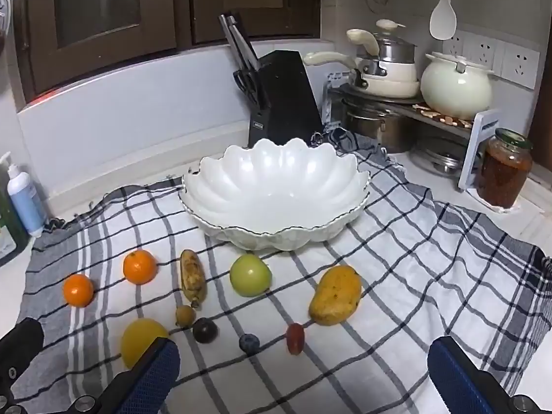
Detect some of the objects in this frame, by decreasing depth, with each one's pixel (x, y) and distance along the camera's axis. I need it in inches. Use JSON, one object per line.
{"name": "black knife block", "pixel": [289, 110], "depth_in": 23.5}
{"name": "white scalloped bowl", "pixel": [289, 196], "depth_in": 20.2}
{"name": "glass jar", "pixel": [507, 162], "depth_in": 17.7}
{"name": "green apple", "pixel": [249, 276], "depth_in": 13.0}
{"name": "yellow mango", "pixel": [338, 294], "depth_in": 12.4}
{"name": "dark purple fruit", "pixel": [295, 333], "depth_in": 11.8}
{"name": "dark purple fruit", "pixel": [204, 331], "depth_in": 11.6}
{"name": "blueberry", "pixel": [250, 344], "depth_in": 11.4}
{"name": "yellow lemon", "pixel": [136, 338], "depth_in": 9.8}

